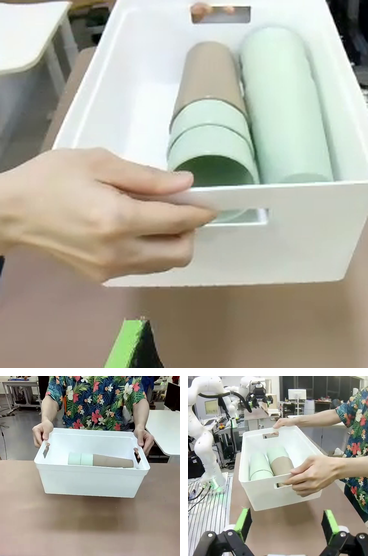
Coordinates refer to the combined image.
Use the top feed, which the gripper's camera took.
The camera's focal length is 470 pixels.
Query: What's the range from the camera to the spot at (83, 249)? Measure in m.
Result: 0.288
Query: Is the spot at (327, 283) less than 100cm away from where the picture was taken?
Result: yes
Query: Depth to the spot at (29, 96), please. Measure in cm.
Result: 261.6
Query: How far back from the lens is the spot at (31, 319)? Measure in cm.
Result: 61.1
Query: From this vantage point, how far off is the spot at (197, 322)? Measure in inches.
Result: 22.8
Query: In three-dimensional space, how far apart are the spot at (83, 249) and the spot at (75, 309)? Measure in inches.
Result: 14.2
